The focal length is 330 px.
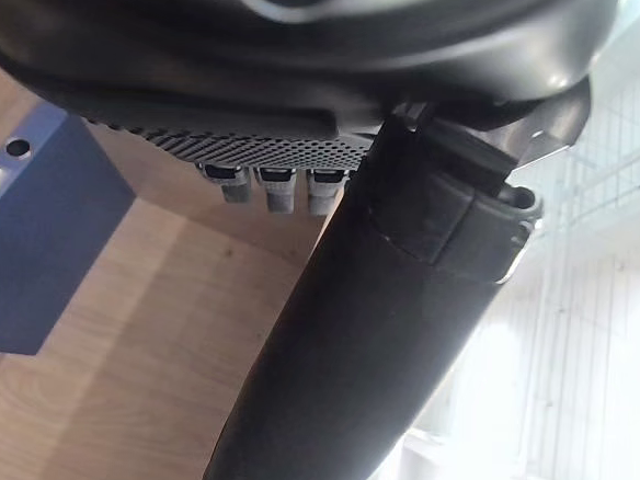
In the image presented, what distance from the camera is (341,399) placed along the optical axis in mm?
59

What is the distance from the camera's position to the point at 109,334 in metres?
0.496

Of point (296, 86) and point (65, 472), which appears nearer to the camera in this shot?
point (296, 86)

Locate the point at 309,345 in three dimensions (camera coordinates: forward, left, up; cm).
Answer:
(6.0, 0.2, -2.0)

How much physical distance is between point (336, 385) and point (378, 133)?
45mm

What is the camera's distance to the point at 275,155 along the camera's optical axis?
8.6 centimetres

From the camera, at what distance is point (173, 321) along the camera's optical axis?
522 millimetres

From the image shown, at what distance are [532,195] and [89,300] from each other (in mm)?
605

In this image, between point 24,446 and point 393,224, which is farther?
point 24,446

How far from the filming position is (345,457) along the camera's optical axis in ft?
0.207

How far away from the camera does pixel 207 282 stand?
55.7 cm

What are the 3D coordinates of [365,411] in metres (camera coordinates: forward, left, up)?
(0.060, -0.008, -0.032)

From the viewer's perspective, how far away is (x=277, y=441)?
64 mm

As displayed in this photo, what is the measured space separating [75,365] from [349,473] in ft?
1.830

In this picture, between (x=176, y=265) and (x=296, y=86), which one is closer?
(x=296, y=86)

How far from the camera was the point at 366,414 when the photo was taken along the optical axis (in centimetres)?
6.0

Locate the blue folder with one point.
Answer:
[32,226]
